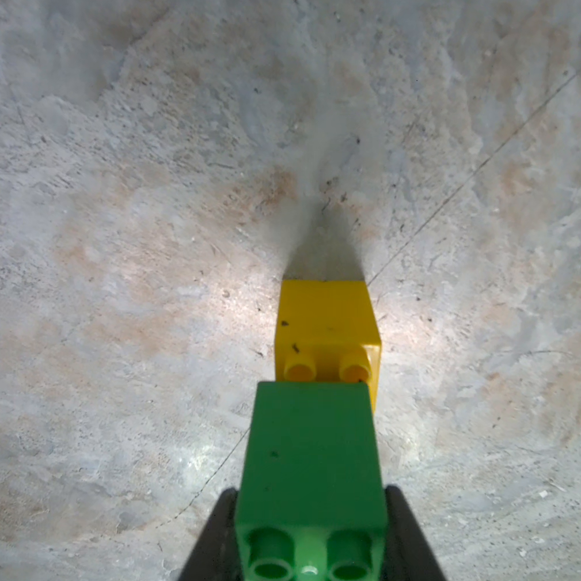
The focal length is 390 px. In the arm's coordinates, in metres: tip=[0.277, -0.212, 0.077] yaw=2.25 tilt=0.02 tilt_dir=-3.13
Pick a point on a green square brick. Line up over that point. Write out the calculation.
Green square brick: at (311, 451)
Going straight down, the gripper lands at: (311, 502)
Error right in the picture ≈ 0.000 m
Error up in the picture ≈ 0.013 m
Picture right, in the arm's axes = (cos(yaw), sin(yaw)) = (cos(2.25), sin(2.25)) = (-0.628, 0.778)
Picture up, in the arm's axes = (-sin(yaw), cos(yaw)) = (-0.778, -0.628)
Move = error right × picture right + error up × picture up = 0.000 × (-0.628, 0.778) + 0.013 × (-0.778, -0.628) = (-0.010, -0.008) m
Goal = tip + move = (0.277, -0.212) + (-0.010, -0.008) = (0.267, -0.220) m
Distance to move = √((-0.010)² + (-0.008)²) = 0.013 m
Lined up before the move (within 0.02 m)? 0.013 < 0.02, so yes
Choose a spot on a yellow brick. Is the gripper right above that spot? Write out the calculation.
Yellow brick: at (323, 323)
Going straight down, the gripper lands at: (311, 502)
Error right in the picture ≈ 0.005 m
Error up in the picture ≈ 0.019 m
Picture right, in the arm's axes = (cos(yaw), sin(yaw)) = (cos(2.25), sin(2.25)) = (-0.628, 0.778)
Picture up, in the arm's axes = (-sin(yaw), cos(yaw)) = (-0.778, -0.628)
Move = error right × picture right + error up × picture up = 0.005 × (-0.628, 0.778) + 0.019 × (-0.778, -0.628) = (-0.018, -0.008) m
Goal = tip + move = (0.277, -0.212) + (-0.018, -0.008) = (0.259, -0.220) m
Distance to move = √((-0.018)² + (-0.008)²) = 0.01970 m
Lined up (within 0.02 m)? 0.01970 < 0.02, so yes
